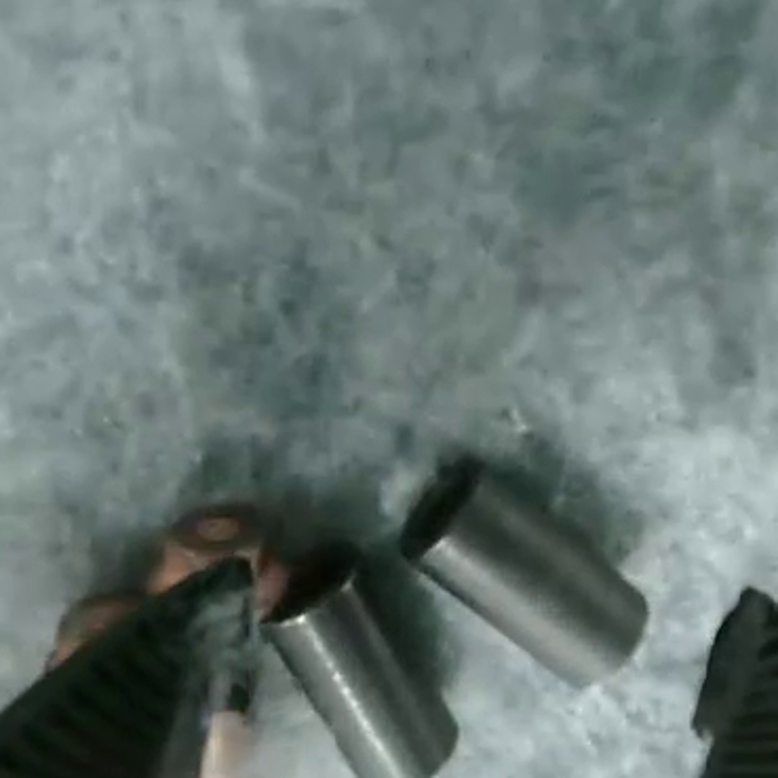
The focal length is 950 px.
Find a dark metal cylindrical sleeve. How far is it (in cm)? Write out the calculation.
Location: (393, 726)
Opposite edges: (310, 701), (393, 654)
Span in the image = sqrt((393 - 310)^2 + (701 - 654)^2) = 95 px
Actual span ≈ 1.4 cm
Distance from the camera = focal length * actual span / span in the image = 950 * 1.4 / 95 = 14.0 cm
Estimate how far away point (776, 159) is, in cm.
12.9
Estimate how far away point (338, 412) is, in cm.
13.7
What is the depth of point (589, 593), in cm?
13.3
